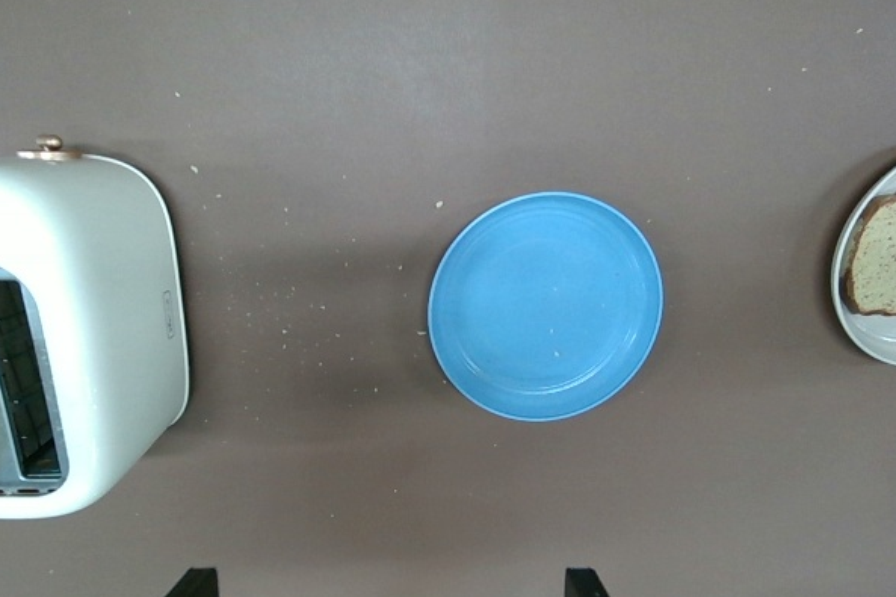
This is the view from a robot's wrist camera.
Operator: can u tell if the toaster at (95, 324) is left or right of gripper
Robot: Confirmed: left.
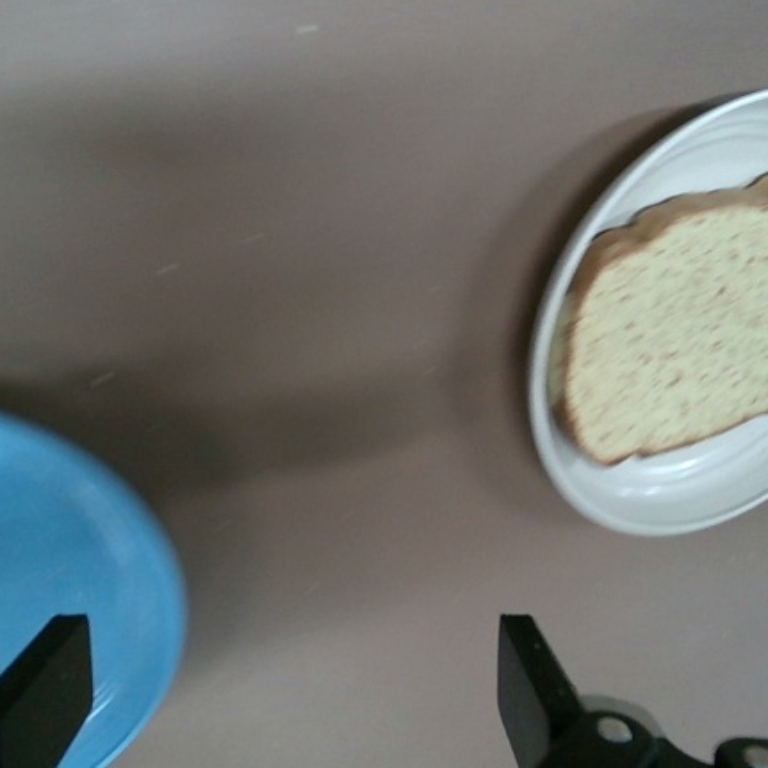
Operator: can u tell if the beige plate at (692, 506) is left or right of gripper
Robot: Confirmed: right.
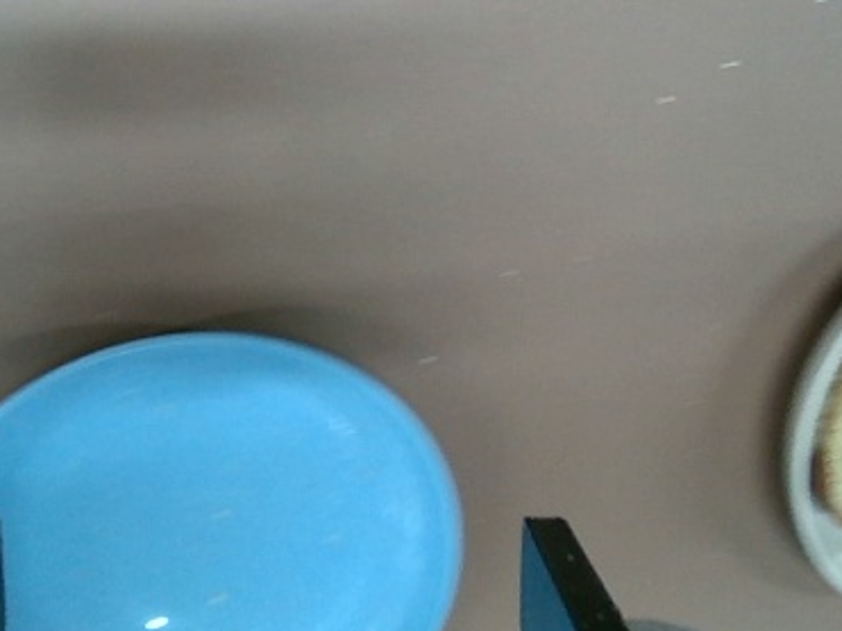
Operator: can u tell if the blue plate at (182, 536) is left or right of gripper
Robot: Confirmed: left.
